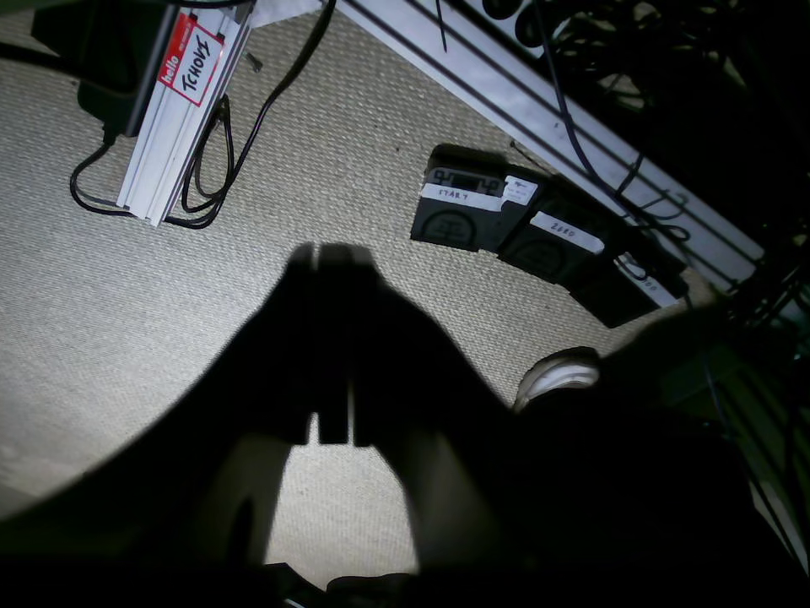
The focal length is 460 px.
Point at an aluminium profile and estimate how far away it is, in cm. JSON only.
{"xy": [180, 111], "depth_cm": 50.2}
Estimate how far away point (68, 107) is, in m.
0.578
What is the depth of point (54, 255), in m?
0.733
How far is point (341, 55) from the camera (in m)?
0.505
